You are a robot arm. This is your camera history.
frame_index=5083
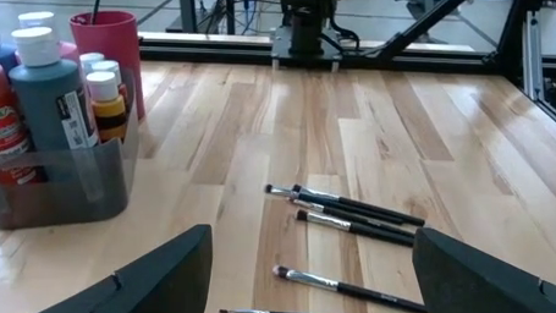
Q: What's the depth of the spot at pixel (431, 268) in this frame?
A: approx. 3.7 inches
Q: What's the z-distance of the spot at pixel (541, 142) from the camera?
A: approx. 20.6 inches
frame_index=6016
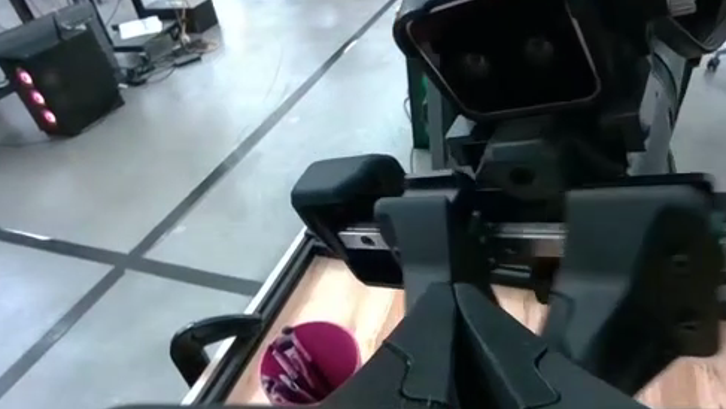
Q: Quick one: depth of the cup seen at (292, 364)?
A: approx. 15.3 inches
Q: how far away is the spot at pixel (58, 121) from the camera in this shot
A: approx. 119.5 inches
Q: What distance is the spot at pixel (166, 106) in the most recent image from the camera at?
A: approx. 129.8 inches
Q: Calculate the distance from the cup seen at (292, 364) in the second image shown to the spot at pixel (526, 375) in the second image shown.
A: approx. 13.9 inches
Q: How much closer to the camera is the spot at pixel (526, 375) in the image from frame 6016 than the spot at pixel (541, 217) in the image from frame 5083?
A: 12.9 inches
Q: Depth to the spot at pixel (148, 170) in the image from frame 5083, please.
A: approx. 17.6 inches
